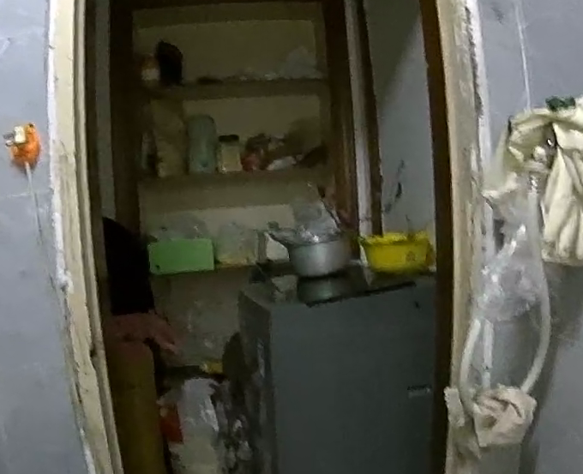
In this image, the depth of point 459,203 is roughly 97.1cm.
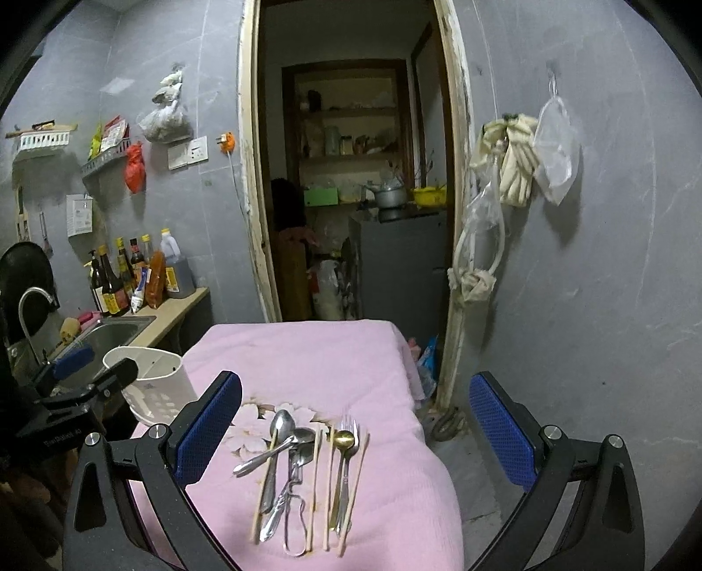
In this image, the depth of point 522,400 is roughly 69.4cm.
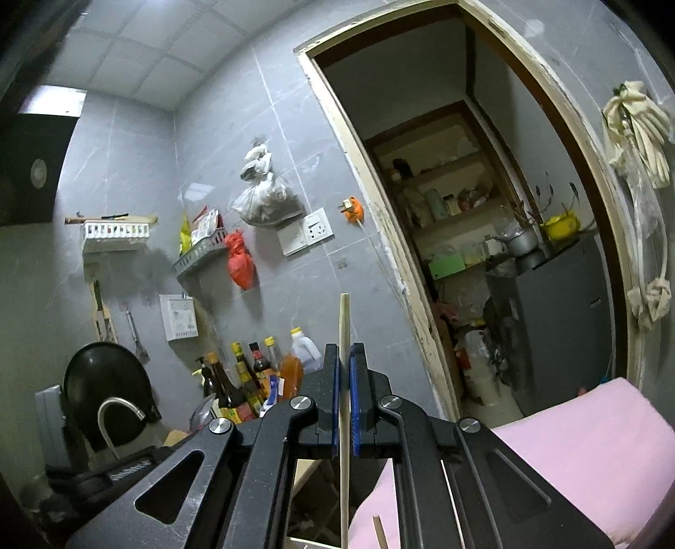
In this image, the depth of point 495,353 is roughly 142.3cm.
